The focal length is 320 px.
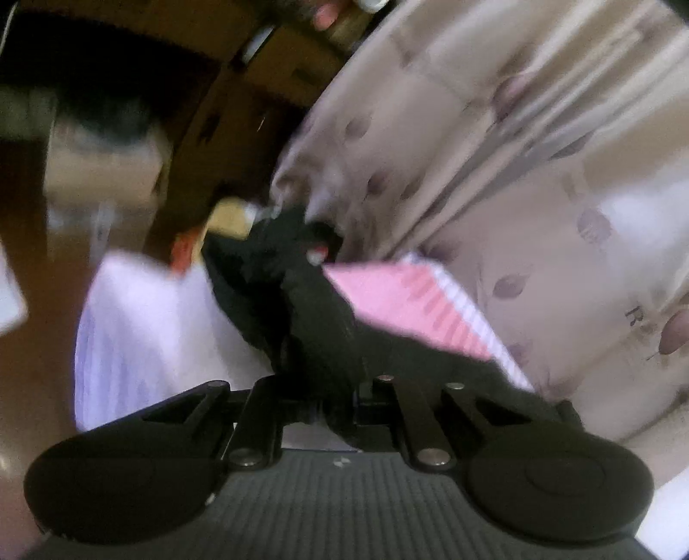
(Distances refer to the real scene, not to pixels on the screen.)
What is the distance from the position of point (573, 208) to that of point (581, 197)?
0.029 metres

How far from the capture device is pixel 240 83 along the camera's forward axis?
0.558 m

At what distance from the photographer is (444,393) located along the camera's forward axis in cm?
8.8

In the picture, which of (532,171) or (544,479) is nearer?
(544,479)

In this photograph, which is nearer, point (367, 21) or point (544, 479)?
point (544, 479)

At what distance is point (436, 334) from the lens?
0.439 m

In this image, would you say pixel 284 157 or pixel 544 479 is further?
pixel 284 157

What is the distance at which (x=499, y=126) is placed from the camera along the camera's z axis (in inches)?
20.13

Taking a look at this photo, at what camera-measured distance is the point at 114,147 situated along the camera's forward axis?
56.0cm

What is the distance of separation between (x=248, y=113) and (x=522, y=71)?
0.591 m

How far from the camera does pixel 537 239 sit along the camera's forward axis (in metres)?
0.572

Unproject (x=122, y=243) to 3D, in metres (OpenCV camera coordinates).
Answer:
(-0.568, -0.112, 0.700)

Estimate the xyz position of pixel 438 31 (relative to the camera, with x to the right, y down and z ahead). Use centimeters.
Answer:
(23.2, -59.6, 55.3)

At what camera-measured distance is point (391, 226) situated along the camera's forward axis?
68.0 cm

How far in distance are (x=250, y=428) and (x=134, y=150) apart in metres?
0.790

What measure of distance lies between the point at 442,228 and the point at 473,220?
69mm

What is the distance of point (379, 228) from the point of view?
0.730 metres

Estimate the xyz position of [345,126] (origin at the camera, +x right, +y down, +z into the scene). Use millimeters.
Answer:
(15, -393, 731)

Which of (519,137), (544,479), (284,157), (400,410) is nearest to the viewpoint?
(544,479)

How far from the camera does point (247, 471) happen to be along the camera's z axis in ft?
0.185

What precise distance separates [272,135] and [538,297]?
0.720 metres

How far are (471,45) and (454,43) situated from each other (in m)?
0.043

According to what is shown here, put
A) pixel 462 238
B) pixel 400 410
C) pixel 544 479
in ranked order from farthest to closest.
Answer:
pixel 462 238 → pixel 400 410 → pixel 544 479
